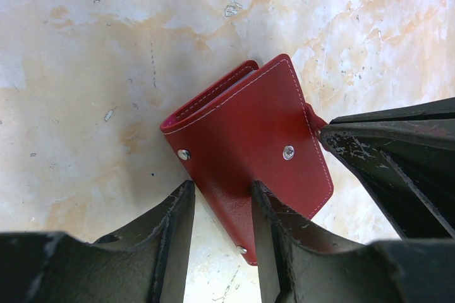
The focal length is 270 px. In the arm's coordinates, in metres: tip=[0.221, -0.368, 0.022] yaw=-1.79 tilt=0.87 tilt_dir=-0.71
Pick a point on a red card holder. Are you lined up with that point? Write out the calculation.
Red card holder: at (232, 132)
Spot straight below the gripper: (221, 186)
Offset right in the image ≈ 0.002 m
Offset up in the image ≈ 0.030 m
Image right, in the arm's axes = (cos(yaw), sin(yaw)) = (cos(-1.79), sin(-1.79)) = (-0.217, -0.976)
Image up, in the arm's axes = (-sin(yaw), cos(yaw)) = (0.976, -0.217)
Move = offset right × image right + offset up × image up = 0.002 × (-0.217, -0.976) + 0.030 × (0.976, -0.217) = (0.029, -0.008) m
Goal = tip + move = (0.221, -0.368) + (0.029, -0.008) = (0.250, -0.376) m
Length of the move = √(0.029² + (-0.008)²) = 0.030 m
Lined up (within 0.02 m)? 0.030 ≥ 0.02, so no
